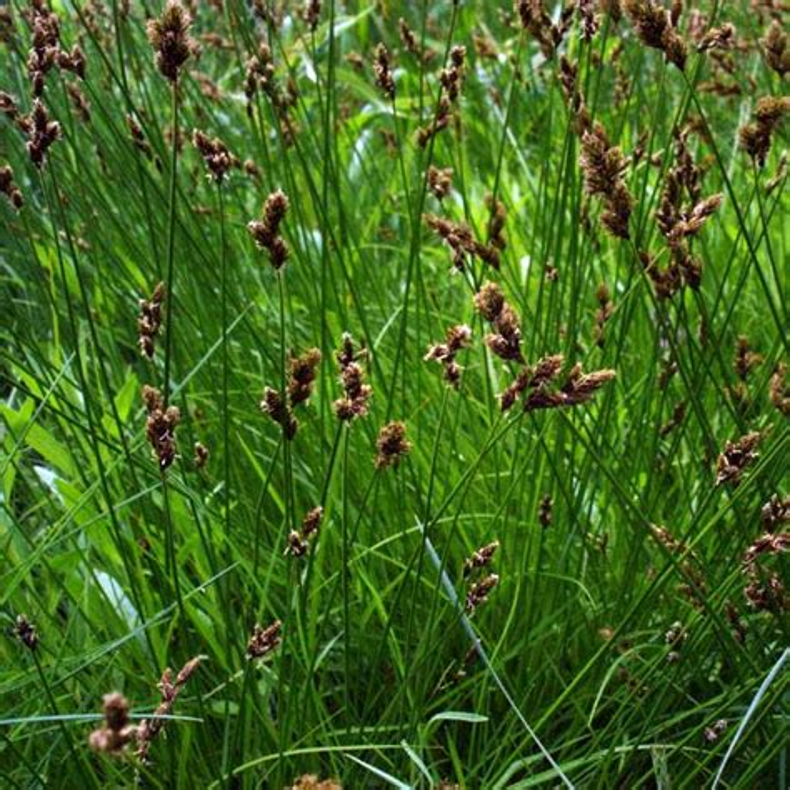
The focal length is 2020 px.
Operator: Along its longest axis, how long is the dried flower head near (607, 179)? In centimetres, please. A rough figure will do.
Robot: 3 centimetres.
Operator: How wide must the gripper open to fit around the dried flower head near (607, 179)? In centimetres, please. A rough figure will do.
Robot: 1 centimetre.
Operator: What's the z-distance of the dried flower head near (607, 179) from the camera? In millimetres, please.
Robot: 493 millimetres.
